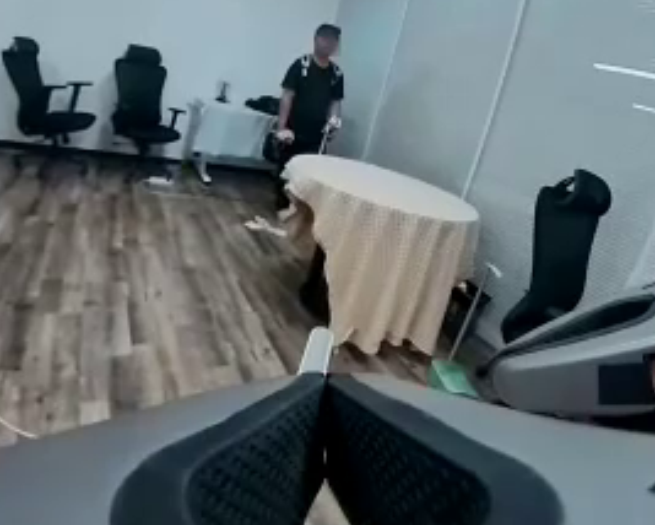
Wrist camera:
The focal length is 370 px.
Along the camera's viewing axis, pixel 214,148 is 332 centimetres out.
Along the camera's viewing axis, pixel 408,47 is 267 centimetres out.
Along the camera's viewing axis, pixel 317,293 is 224 centimetres out.
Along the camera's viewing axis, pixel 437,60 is 244 centimetres out.
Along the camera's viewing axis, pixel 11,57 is 214 centimetres out.
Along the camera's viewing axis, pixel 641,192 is 145 centimetres out.
